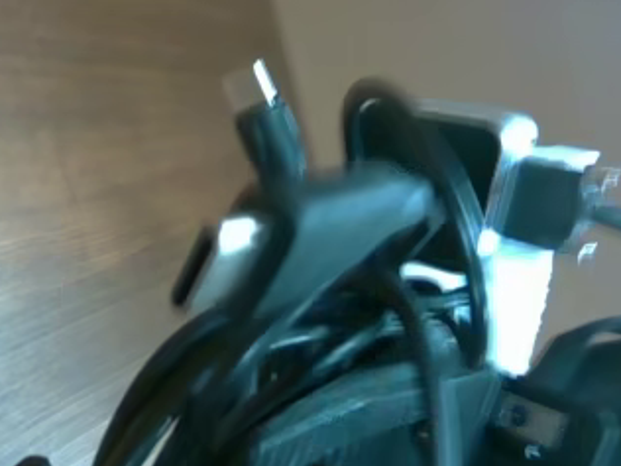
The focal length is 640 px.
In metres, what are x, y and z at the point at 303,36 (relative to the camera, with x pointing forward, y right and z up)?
(0.810, -0.013, 0.242)

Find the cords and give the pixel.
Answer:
(270, 280)

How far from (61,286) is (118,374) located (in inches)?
2.97

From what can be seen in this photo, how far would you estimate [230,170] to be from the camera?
616mm

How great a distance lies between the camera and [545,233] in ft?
0.571

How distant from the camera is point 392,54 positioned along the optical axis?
0.785 metres

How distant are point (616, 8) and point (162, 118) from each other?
0.482 meters

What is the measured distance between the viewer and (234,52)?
2.219 ft

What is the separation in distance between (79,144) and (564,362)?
0.322 m

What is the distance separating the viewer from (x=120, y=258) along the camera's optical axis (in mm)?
435

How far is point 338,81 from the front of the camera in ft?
2.654

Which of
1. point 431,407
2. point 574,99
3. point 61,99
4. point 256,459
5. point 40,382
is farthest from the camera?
point 574,99

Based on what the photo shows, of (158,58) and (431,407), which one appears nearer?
(431,407)

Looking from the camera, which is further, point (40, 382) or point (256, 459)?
point (40, 382)

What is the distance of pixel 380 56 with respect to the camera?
78.9cm

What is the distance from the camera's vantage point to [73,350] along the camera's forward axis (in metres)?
0.374

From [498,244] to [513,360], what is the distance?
35 millimetres

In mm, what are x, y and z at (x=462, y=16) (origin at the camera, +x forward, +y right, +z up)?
(756, 161, 237)
